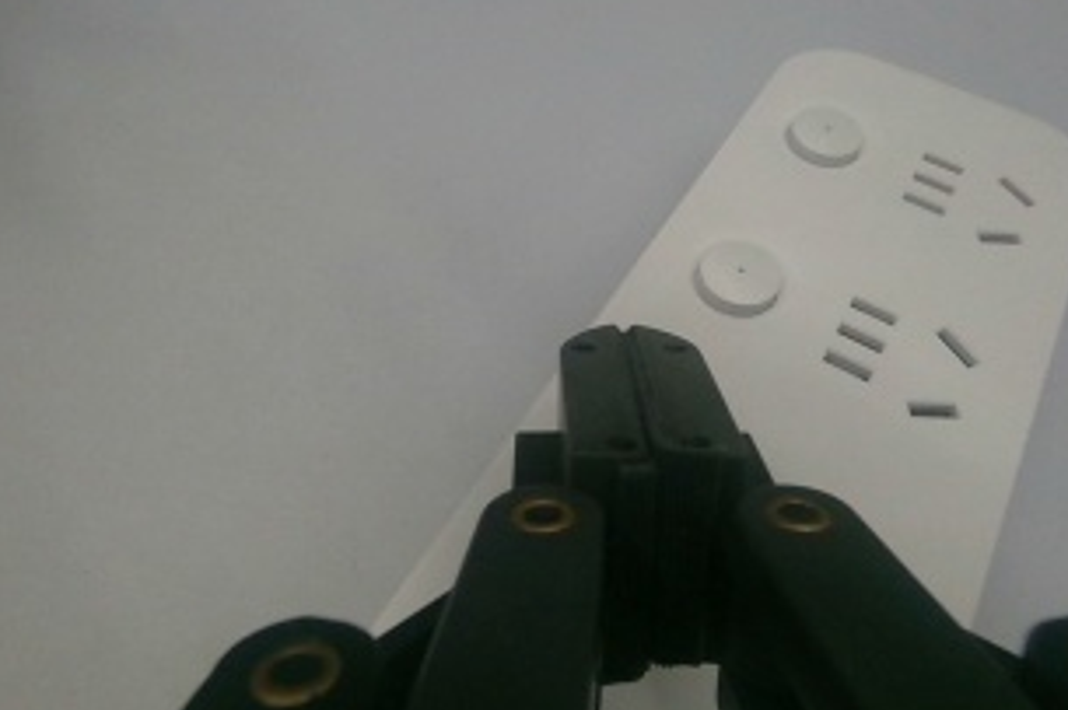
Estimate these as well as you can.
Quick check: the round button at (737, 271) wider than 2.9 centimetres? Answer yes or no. No.
